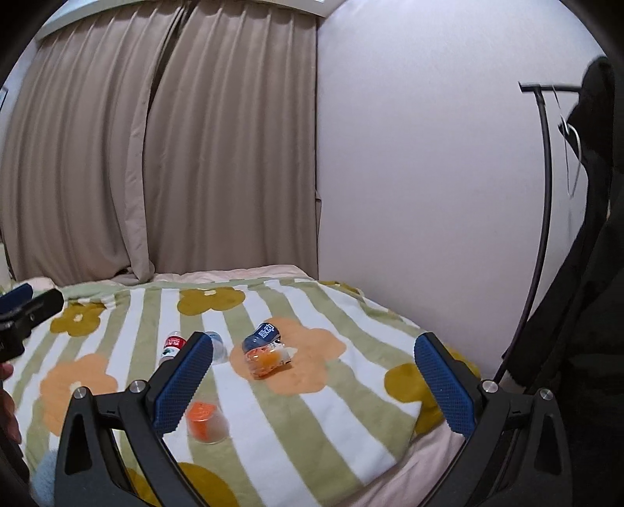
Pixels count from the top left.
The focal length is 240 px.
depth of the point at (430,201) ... 67.2 cm.
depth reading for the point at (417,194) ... 71.5 cm.
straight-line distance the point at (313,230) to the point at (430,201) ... 75.8 cm.
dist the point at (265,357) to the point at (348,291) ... 41.8 cm.
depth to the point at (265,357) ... 42.3 cm.
